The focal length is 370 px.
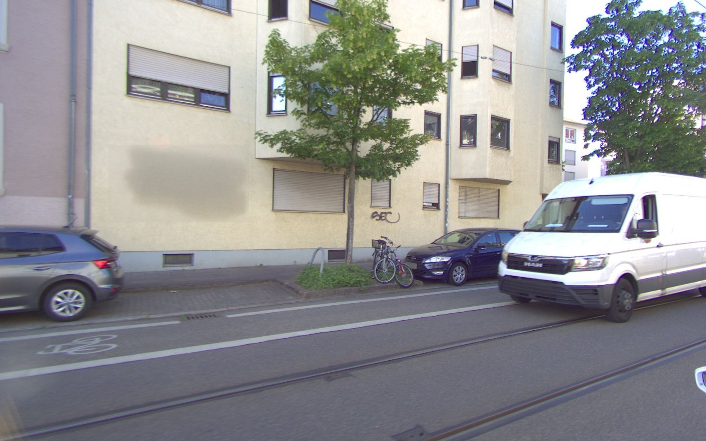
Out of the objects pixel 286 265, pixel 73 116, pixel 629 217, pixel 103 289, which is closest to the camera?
pixel 103 289

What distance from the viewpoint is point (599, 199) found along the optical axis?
7.14 metres

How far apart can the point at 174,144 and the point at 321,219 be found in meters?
4.80

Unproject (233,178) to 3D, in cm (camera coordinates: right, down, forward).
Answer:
(-350, -118, 1084)

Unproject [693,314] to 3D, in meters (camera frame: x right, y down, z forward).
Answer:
(5.89, 1.57, 6.29)

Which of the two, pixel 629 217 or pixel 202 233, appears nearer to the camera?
pixel 629 217

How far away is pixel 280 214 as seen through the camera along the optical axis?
11578 mm

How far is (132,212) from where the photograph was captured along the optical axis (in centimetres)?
959

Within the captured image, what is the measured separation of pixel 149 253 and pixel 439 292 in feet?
24.7

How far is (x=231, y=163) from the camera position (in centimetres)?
1081

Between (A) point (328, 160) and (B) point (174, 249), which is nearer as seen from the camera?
(A) point (328, 160)

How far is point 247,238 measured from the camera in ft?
36.3

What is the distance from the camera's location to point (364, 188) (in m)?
13.1

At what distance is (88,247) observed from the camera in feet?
20.5

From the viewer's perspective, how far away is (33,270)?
18.6 feet

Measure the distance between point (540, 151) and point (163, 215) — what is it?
16.7 metres

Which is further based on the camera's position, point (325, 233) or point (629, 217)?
point (325, 233)

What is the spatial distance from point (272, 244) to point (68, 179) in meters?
5.27

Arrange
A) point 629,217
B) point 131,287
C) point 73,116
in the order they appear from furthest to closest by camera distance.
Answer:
1. point 73,116
2. point 131,287
3. point 629,217

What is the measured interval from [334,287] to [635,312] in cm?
564

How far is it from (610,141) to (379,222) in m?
12.3

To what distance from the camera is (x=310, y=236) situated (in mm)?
12079

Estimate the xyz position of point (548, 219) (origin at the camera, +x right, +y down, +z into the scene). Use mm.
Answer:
(4096, -12, 7676)
